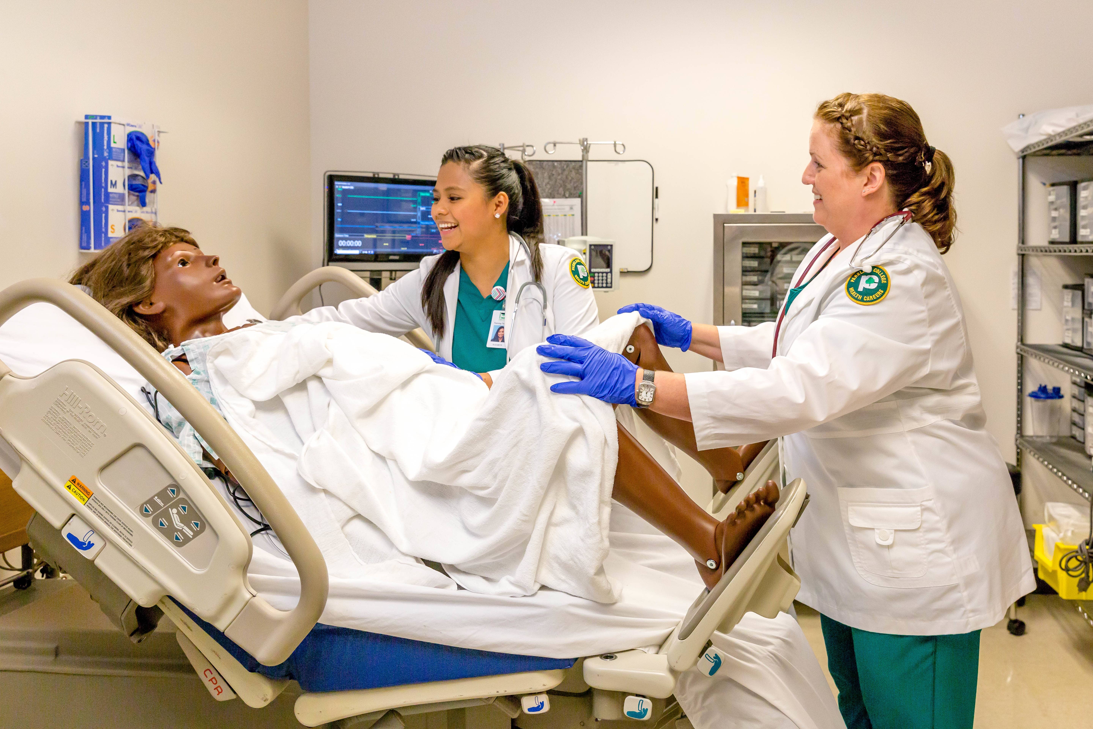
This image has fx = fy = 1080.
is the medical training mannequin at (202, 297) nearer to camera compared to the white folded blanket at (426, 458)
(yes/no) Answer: no
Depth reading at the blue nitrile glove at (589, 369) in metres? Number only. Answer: 1.75
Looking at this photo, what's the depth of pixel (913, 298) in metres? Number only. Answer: 1.81
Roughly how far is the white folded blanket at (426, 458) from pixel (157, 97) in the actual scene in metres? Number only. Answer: 1.63
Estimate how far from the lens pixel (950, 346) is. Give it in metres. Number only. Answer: 1.86
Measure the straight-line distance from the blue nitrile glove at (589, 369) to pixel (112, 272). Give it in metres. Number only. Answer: 1.11
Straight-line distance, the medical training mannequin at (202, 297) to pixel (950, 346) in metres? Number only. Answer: 1.48
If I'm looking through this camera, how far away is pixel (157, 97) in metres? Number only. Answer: 2.89
